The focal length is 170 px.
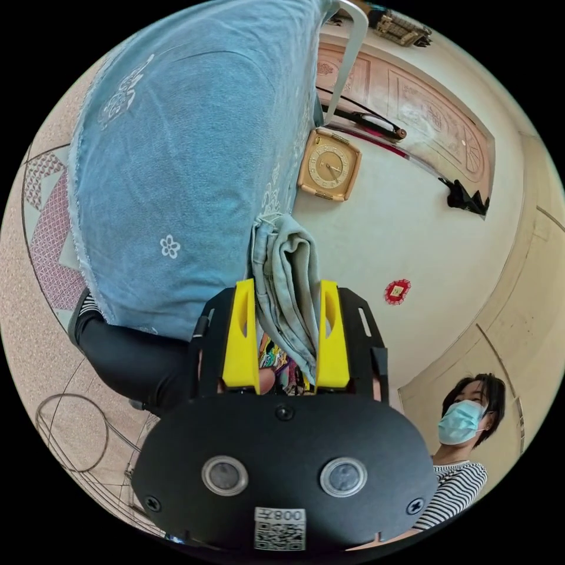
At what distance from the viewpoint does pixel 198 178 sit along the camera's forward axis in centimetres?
11.4

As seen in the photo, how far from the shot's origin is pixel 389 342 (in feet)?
6.280

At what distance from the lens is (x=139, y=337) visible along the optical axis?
0.231 metres

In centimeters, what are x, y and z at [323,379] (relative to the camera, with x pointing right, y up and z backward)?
(1.7, -3.9, -6.3)

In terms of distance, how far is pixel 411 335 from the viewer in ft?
5.967

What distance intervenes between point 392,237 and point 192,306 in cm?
152.1

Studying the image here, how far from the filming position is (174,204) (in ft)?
0.397

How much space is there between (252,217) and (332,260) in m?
1.278

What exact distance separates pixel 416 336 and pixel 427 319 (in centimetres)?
32.6

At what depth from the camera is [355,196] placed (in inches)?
42.34

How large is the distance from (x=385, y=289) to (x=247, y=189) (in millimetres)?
1699

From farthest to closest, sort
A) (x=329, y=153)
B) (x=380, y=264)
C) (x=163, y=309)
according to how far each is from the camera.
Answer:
(x=380, y=264), (x=329, y=153), (x=163, y=309)

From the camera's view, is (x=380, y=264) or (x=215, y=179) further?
(x=380, y=264)

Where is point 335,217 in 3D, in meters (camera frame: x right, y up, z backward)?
(0.396, 0.544, -1.182)

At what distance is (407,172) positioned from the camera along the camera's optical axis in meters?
0.888

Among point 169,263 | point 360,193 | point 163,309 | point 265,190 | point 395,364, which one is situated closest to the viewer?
point 169,263

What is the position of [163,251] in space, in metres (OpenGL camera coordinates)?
(-0.130, 0.039, -0.148)

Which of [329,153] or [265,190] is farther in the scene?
[329,153]

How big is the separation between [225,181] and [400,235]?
153.0cm

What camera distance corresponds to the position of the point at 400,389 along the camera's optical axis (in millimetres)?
2658

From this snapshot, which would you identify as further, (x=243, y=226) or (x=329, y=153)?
(x=329, y=153)

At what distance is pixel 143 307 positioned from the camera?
0.648ft

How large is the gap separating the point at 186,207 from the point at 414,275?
1.866m
